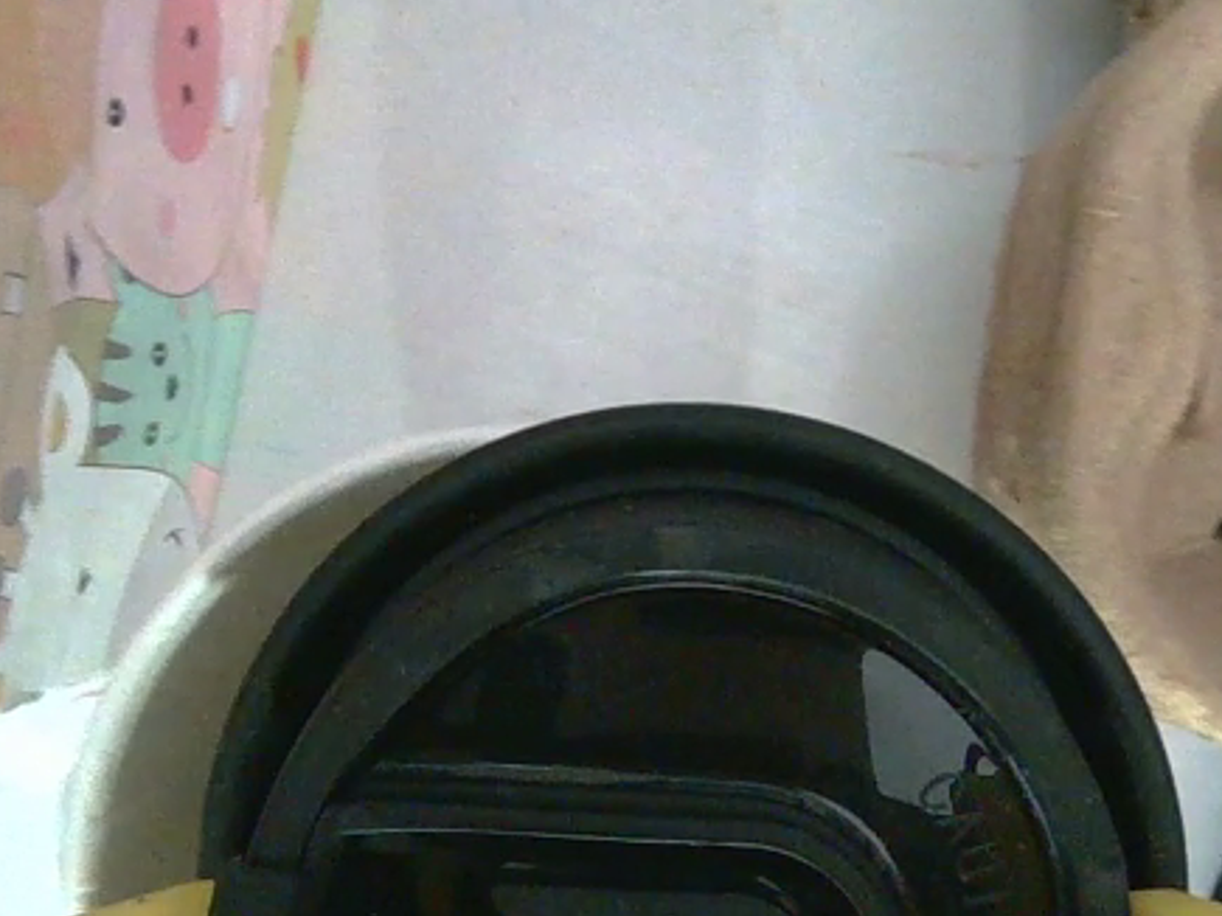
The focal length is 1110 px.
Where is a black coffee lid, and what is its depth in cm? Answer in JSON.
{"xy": [689, 805], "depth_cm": 8.3}
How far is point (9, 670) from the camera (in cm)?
15.1
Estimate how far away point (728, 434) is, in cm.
9.2
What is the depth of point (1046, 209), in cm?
14.9
